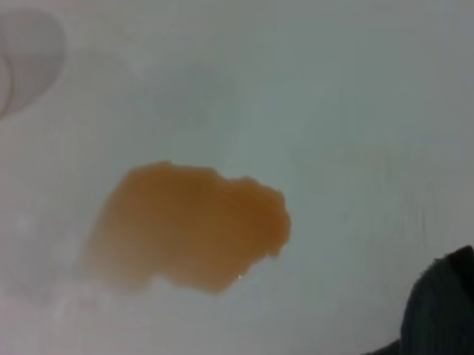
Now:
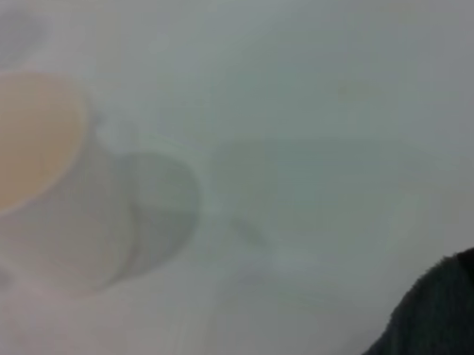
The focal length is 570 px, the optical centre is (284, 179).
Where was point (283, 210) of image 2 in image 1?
[134, 41]
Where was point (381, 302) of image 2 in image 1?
[219, 98]
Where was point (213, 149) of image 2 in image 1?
[68, 1]
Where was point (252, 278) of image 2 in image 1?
[112, 100]
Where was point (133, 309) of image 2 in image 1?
[14, 141]
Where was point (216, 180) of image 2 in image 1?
[73, 27]
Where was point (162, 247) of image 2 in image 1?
[32, 90]
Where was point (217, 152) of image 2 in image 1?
[72, 3]
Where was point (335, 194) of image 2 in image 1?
[177, 21]
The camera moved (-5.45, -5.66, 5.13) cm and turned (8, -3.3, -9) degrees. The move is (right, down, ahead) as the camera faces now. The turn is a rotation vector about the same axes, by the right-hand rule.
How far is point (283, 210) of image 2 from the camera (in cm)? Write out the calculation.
Match in image 1: (134, 41)
Lens distortion: small
Without the rotation = (134, 41) rotated by (-8, 3.3, 9) degrees = (188, 106)
Disparity in y = 106 - 210 = -104 px
Pixels from centre = 106 - 179 = -73 px
Depth = (focal length * move down - pixels from centre * move ahead) / disparity = (570 * (-5.66) - (-73) * 5.13) / (-104) = (-3226.2 - (-374.49)) / (-104) = -2851.71 / (-104) = 27.4 cm
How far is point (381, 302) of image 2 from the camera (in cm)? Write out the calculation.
Match in image 1: (219, 98)
Lens distortion: small
Without the rotation = (219, 98) rotated by (-8, 3.3, 9) degrees = (260, 172)
Disparity in y = 172 - 302 = -130 px
Pixels from centre = 172 - 179 = -7 px
Depth = (focal length * move down - pixels from centre * move ahead) / disparity = (570 * (-5.66) - (-7) * 5.13) / (-130) = (-3226.2 - (-35.91)) / (-130) = -3190.29 / (-130) = 24.5 cm
